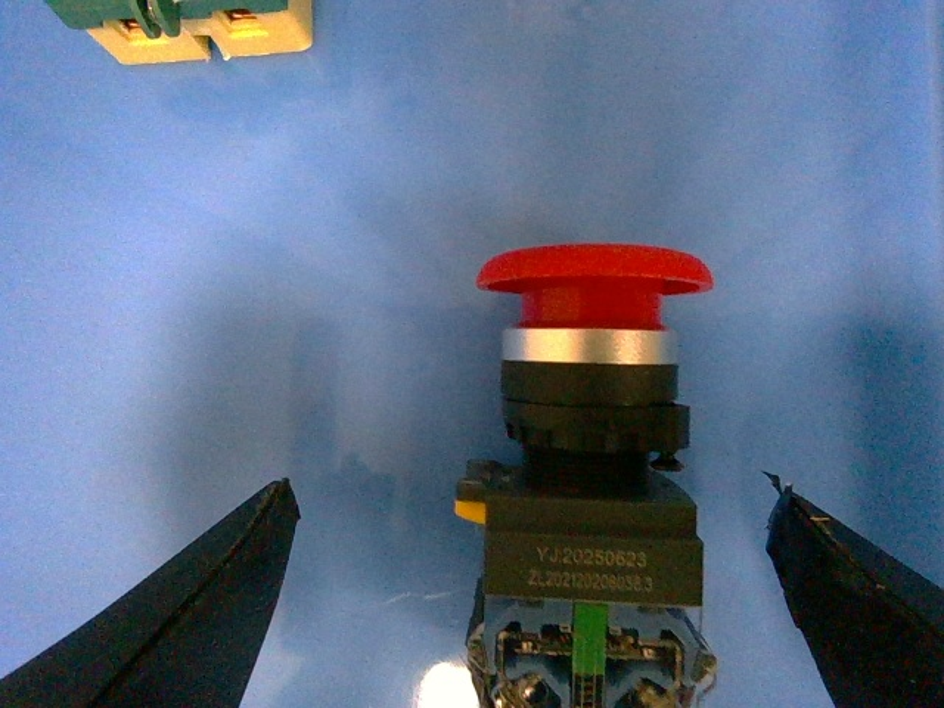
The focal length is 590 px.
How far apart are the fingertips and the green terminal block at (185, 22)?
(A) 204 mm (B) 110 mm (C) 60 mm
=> (B)
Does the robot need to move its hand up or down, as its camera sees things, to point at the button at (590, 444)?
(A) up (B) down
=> (A)
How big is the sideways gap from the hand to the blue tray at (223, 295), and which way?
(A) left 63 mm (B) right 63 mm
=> (A)
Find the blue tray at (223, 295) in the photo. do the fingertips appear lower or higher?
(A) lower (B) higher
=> (A)
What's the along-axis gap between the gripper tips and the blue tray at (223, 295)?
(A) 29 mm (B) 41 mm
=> (B)
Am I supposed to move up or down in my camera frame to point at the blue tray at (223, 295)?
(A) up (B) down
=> (A)
